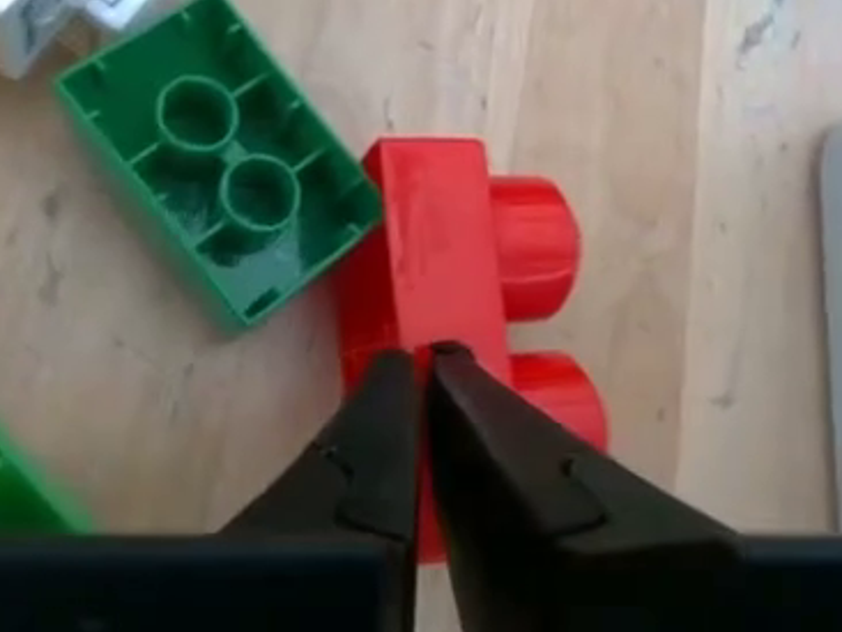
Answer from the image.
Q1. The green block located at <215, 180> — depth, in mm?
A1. 99

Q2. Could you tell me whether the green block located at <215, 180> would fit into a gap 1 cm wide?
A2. no

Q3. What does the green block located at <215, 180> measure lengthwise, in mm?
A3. 40

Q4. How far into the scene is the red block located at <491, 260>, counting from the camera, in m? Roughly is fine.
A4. 0.10

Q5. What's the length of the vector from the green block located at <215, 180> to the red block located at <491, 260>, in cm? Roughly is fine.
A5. 4

